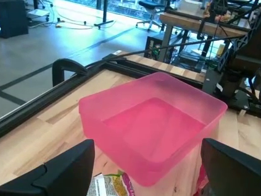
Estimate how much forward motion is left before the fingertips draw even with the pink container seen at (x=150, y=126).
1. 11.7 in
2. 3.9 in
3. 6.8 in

1

